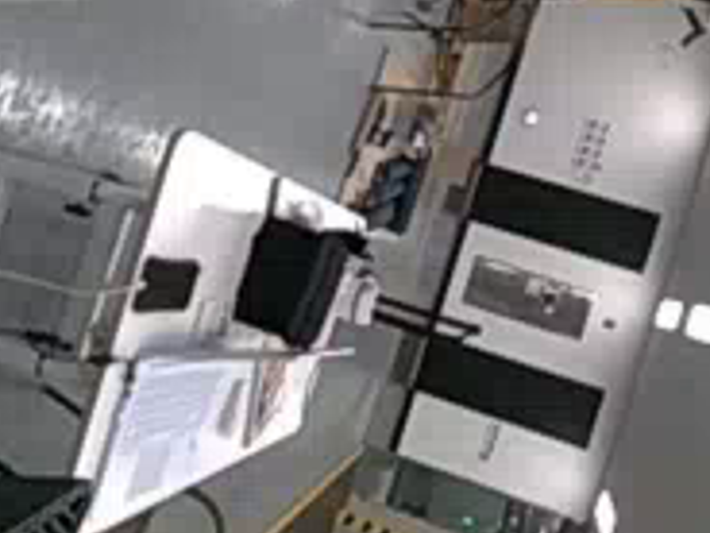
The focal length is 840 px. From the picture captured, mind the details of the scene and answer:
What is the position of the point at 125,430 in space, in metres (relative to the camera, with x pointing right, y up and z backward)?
(-0.321, -0.230, -1.206)

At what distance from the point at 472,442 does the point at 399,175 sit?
468.9 centimetres

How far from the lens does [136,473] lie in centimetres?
130.1

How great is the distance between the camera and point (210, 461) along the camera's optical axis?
1.625m

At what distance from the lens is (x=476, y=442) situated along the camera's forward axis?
930.8cm

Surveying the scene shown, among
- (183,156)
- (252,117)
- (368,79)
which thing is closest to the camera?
(183,156)

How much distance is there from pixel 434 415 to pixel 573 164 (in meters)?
3.163

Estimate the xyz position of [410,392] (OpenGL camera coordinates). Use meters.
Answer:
(0.634, -1.391, -9.354)

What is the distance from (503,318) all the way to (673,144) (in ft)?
8.544

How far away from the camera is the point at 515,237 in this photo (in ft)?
29.746

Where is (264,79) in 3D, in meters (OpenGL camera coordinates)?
(-0.337, 0.705, -3.139)

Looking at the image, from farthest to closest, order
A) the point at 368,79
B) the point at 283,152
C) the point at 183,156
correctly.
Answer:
the point at 368,79 → the point at 283,152 → the point at 183,156

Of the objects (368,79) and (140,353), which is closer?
(140,353)

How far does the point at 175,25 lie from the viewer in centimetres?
244.5

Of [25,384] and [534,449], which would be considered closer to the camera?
[25,384]

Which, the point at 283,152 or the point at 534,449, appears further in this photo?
the point at 534,449

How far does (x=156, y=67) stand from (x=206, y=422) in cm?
126.5

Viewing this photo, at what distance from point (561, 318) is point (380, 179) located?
4.554 meters

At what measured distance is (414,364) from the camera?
9.324 metres

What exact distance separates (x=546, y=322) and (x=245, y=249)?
797.8 cm

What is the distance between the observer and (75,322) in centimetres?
228.6

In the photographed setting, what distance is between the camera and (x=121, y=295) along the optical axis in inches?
44.00

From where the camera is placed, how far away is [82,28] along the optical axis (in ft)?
6.682
